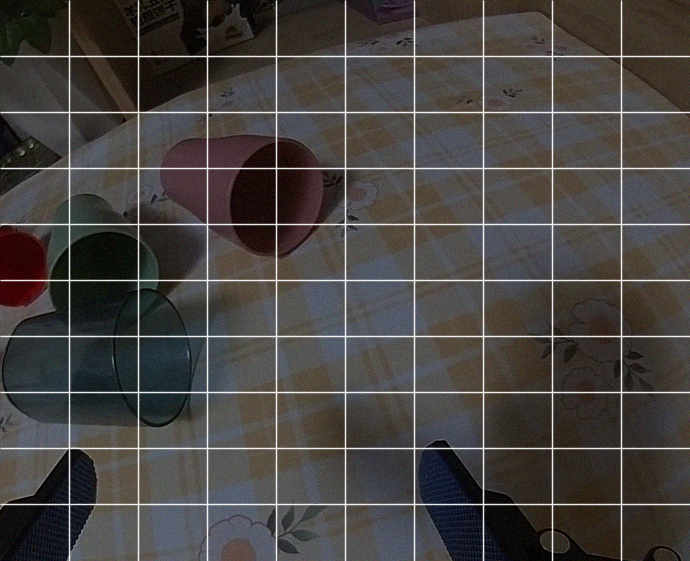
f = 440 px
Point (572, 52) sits 407 mm from the camera.
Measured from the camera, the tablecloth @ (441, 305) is 234 mm away.
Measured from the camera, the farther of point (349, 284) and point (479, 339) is point (349, 284).
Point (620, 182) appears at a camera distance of 272 mm.
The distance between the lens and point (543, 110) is 335 mm.
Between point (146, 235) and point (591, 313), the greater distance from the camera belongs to point (146, 235).
